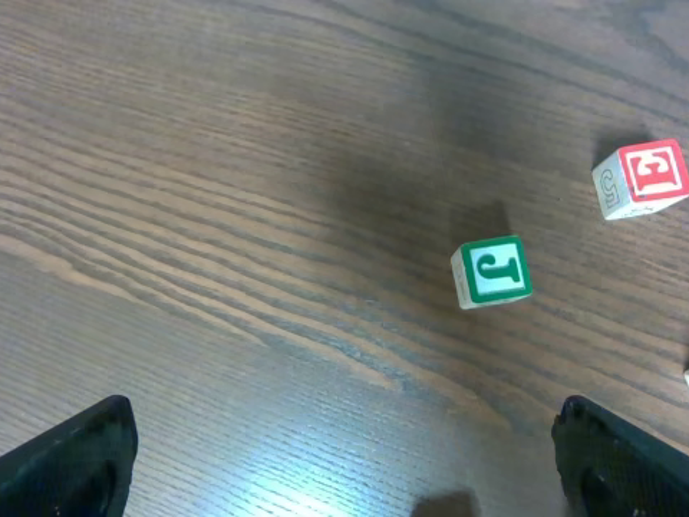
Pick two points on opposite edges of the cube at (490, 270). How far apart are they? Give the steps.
True size ~ 3.1 cm
Opposite edges: (484, 239), (497, 303)
Size in the image = sqrt((497 - 484)**2 + (303 - 239)**2) = 65 px
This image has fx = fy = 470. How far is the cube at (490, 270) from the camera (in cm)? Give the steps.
Distance = focal length * true size / size in the image = 470 * 3.1 / 65 = 22.4 cm
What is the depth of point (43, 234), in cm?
27.9
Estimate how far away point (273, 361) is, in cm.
25.6
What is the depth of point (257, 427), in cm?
25.0
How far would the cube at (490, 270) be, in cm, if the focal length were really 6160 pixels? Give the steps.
Distance = focal length * true size / size in the image = 6160 * 3.1 / 65 = 293.8 cm
